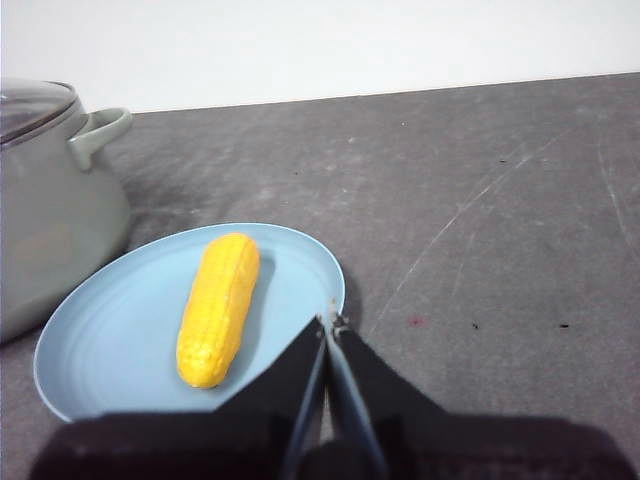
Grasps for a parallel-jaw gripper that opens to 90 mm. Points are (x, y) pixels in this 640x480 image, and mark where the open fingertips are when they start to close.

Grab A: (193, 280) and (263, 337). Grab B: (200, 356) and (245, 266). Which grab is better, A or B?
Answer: A

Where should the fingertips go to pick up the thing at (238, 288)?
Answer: [[175, 311], [271, 330]]

